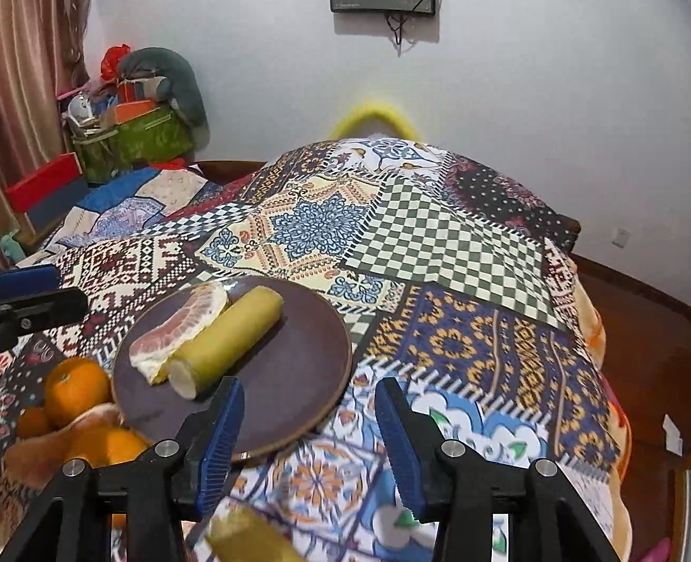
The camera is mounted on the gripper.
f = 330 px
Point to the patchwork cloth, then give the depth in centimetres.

x=449, y=253, 37 cm

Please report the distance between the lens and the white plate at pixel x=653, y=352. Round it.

not visible

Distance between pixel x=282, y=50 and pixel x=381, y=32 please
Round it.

43 cm

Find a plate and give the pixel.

x=311, y=338

